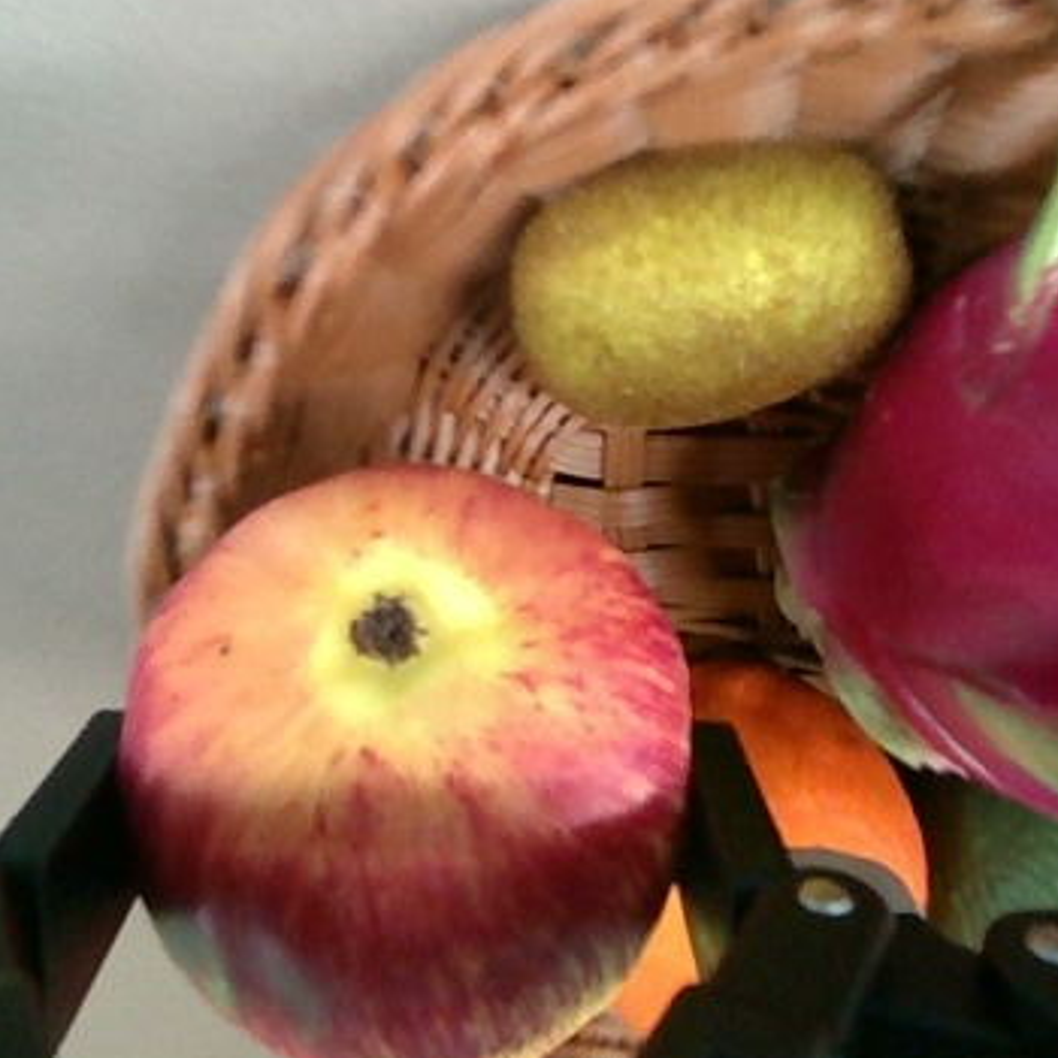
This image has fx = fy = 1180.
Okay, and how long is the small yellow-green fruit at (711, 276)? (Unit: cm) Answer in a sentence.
The length of the small yellow-green fruit at (711, 276) is about 6.5 cm.
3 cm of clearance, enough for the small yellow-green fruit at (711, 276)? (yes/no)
no
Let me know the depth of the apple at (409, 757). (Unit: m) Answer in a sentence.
Relative to the camera, the apple at (409, 757) sits at a depth of 0.118 m.
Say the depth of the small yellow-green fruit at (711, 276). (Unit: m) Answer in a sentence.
The camera sees the small yellow-green fruit at (711, 276) at a depth of 0.182 m.
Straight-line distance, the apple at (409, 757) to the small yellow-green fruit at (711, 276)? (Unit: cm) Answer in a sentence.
The straight-line distance between the apple at (409, 757) and the small yellow-green fruit at (711, 276) is 9.4 cm.
